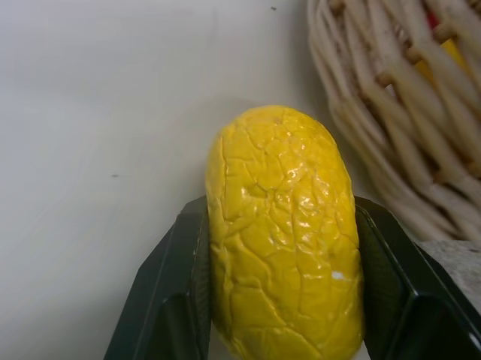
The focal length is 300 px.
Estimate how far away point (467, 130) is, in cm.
8.5
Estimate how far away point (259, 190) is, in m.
0.072
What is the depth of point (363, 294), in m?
0.072
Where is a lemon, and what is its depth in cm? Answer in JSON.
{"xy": [286, 271], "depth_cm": 6.5}
